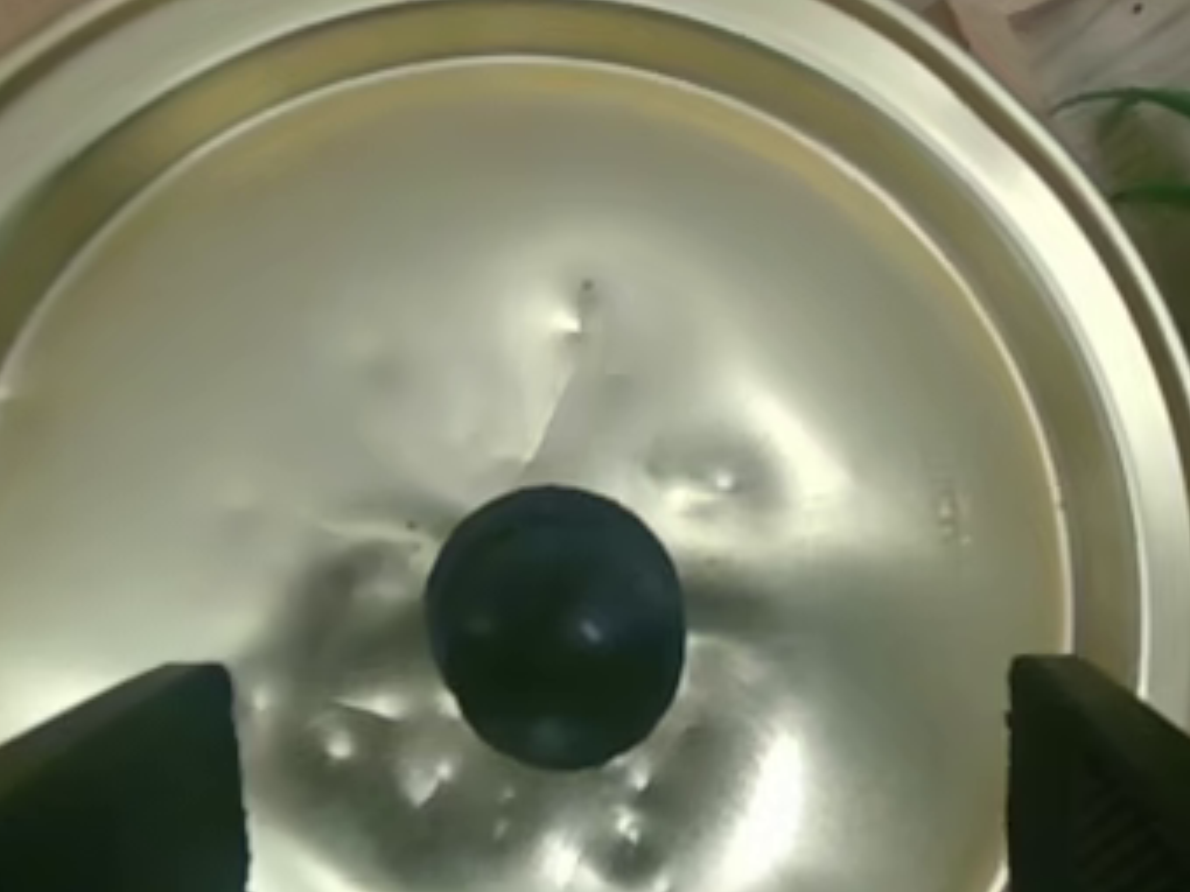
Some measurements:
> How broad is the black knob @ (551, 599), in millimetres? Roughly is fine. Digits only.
25
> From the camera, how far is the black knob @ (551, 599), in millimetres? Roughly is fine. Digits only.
135
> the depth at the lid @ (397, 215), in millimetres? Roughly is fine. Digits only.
159
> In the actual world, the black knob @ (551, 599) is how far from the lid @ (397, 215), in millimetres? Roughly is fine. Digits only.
52
